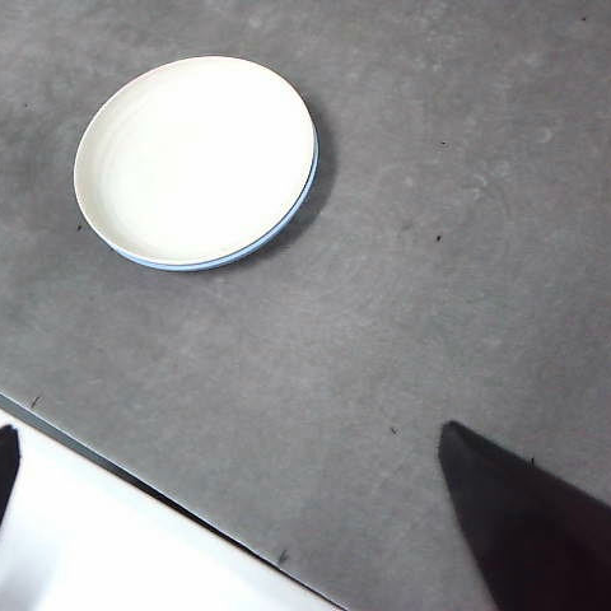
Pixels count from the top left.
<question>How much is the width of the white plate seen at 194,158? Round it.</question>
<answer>20 cm</answer>
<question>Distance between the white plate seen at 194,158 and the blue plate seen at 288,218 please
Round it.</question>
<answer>11 cm</answer>
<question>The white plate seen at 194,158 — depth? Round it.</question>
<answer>50 cm</answer>
